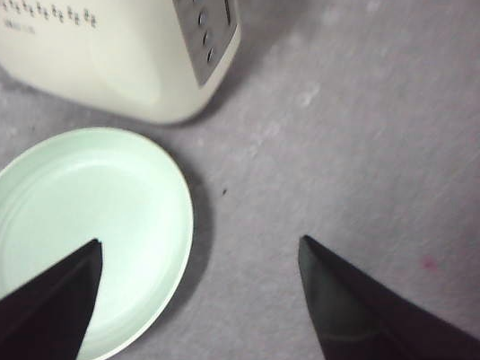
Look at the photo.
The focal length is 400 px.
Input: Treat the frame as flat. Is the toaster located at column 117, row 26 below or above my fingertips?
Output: Above
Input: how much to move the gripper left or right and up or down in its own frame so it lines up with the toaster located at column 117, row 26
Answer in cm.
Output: 5.5 to the left and 5.3 up
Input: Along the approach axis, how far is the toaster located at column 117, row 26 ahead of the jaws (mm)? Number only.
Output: 176
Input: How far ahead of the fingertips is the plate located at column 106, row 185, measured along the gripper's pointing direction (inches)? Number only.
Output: 9.0
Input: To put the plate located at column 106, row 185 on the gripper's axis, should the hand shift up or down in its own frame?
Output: down
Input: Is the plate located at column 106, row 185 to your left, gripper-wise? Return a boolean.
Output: True
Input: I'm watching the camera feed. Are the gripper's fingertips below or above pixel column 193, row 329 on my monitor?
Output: Above
